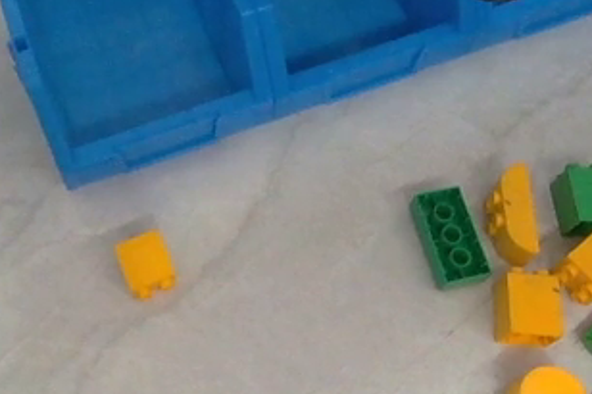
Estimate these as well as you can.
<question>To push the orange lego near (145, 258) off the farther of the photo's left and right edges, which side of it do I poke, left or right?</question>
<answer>left</answer>
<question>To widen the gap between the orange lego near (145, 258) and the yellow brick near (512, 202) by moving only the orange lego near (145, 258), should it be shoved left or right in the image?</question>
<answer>left</answer>
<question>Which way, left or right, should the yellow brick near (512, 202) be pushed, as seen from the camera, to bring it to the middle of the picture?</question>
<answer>left</answer>
